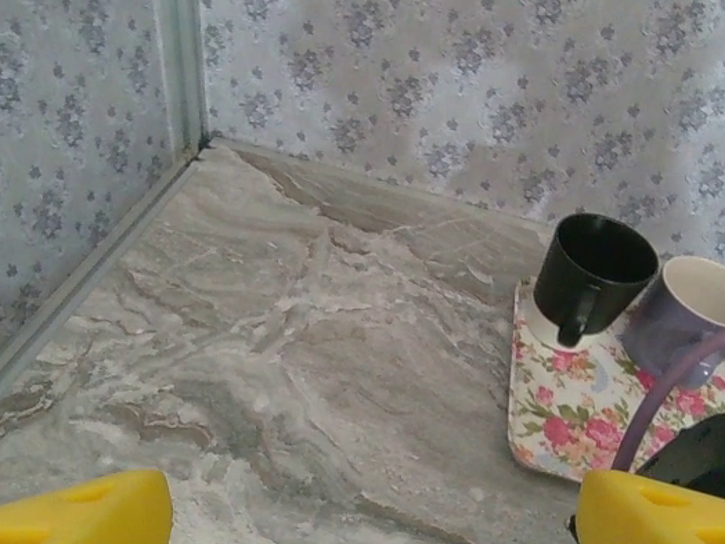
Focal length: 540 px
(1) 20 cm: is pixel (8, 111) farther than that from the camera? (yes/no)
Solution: yes
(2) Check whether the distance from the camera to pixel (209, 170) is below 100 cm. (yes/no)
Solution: yes
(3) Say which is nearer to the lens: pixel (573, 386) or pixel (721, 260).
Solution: pixel (573, 386)
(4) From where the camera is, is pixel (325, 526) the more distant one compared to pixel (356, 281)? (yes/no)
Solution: no
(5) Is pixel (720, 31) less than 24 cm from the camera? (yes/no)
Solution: no
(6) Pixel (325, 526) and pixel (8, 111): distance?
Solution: 39.1 cm
